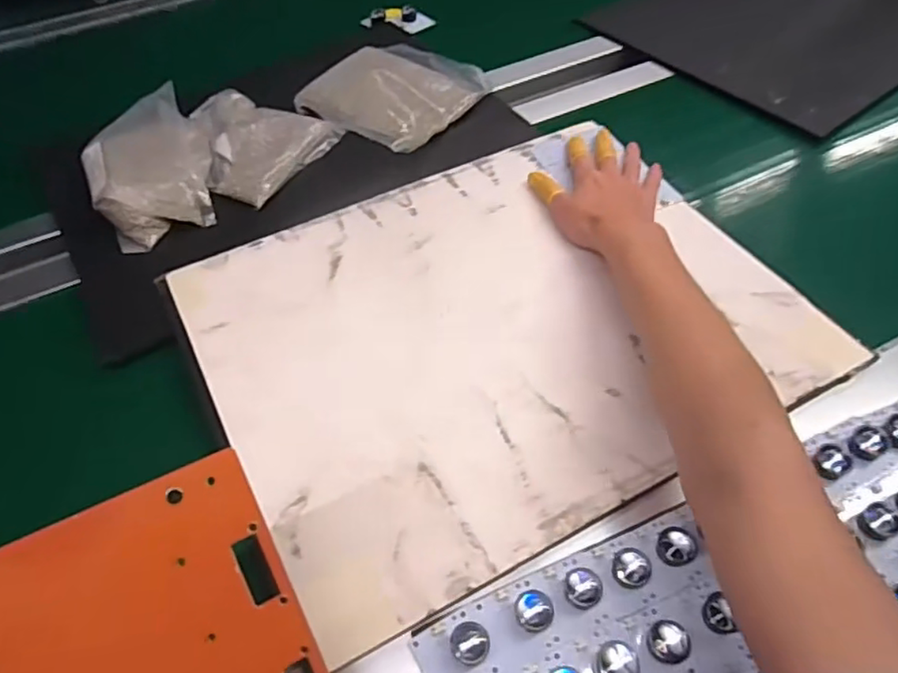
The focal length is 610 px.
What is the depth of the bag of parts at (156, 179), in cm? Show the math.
Opposite edges: (136, 101), (214, 225)
Actual span ≈ 14.8 cm
Span in pixels = √((214 − 136)² + (225 − 101)²) = 146 px
Distance from the camera = focal length × actual span / span in pixels = 610 × 14.8 / 146 = 61.8 cm
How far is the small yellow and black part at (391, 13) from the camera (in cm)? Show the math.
Opposite edges: (370, 13), (417, 13)
Actual span ≈ 6.6 cm
Span in pixels = 417 − 370 = 47 px
Distance from the camera = focal length × actual span / span in pixels = 610 × 6.6 / 47 = 85.7 cm
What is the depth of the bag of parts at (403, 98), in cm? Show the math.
Opposite edges: (294, 103), (489, 90)
Actual span ≈ 22.7 cm
Span in pixels = √((489 − 294)² + (103 − 90)²) = 195 px
Distance from the camera = focal length × actual span / span in pixels = 610 × 22.7 / 195 = 71.0 cm
